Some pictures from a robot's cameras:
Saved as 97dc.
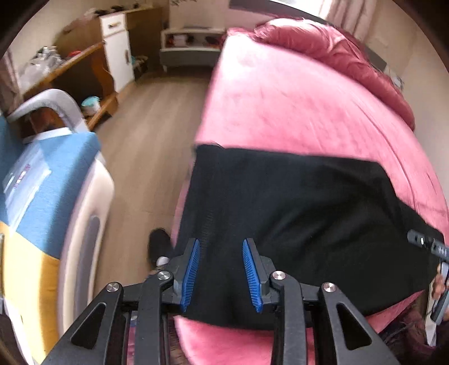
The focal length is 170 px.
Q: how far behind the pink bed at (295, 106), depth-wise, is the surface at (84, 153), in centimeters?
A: 5.6 cm
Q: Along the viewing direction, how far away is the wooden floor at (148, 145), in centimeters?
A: 79.8 cm
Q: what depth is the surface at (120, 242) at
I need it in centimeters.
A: 57.2 cm
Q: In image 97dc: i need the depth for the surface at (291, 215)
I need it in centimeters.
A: 17.7 cm
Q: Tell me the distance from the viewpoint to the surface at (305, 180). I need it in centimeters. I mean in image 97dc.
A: 18.7 cm
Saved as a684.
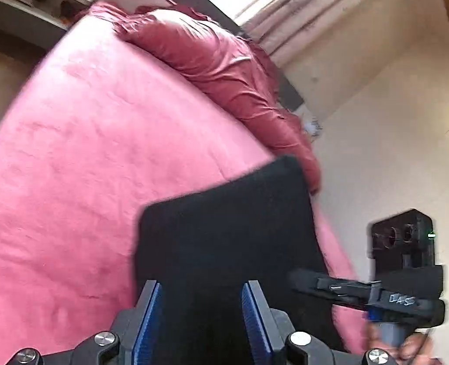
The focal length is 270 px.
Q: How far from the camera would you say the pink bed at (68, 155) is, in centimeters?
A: 33.4 cm
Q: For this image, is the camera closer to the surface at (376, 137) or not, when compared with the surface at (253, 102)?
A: nope
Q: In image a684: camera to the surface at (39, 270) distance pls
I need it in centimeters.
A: 20.6 cm
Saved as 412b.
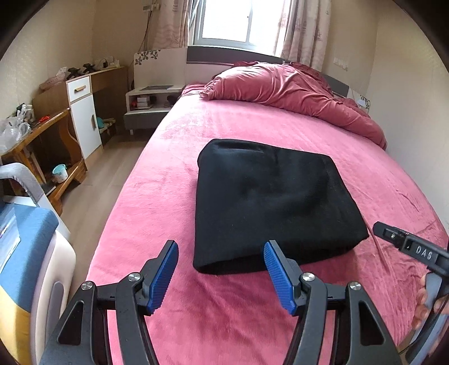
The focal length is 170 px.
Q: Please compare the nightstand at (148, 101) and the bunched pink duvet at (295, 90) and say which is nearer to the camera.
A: the bunched pink duvet
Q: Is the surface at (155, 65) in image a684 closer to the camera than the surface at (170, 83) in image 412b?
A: yep
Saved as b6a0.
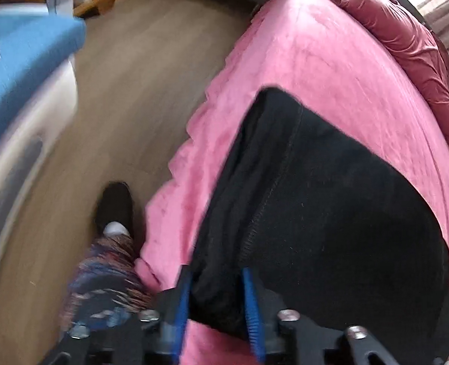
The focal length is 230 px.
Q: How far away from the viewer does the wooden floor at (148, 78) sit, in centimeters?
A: 71.1 cm
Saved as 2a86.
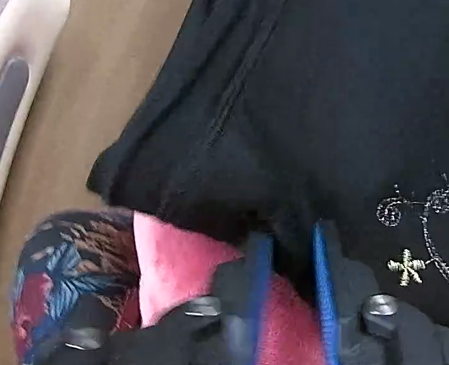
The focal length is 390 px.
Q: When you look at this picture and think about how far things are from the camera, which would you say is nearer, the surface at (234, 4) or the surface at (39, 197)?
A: the surface at (234, 4)
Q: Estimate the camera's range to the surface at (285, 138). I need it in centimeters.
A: 12.8 cm
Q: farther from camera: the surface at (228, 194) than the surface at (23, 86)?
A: nope
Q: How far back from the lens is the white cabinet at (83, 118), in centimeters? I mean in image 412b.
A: 87.7 cm
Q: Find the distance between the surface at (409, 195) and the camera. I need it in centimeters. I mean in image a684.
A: 176.5 cm
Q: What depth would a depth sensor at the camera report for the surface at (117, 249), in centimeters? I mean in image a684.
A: 29.8 cm
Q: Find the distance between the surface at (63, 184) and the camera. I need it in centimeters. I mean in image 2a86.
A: 62.3 cm
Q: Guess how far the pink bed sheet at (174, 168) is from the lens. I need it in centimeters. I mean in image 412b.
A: 37.8 cm
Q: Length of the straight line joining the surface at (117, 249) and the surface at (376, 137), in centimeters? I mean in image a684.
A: 249.4 cm
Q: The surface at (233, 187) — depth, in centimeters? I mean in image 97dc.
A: 18.5 cm
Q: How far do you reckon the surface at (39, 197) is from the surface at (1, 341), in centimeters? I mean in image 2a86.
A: 28.1 cm
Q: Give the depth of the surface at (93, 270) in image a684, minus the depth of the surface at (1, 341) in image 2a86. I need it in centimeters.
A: -33.0 cm
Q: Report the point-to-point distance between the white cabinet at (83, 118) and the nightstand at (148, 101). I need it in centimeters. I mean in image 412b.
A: 63.6 cm
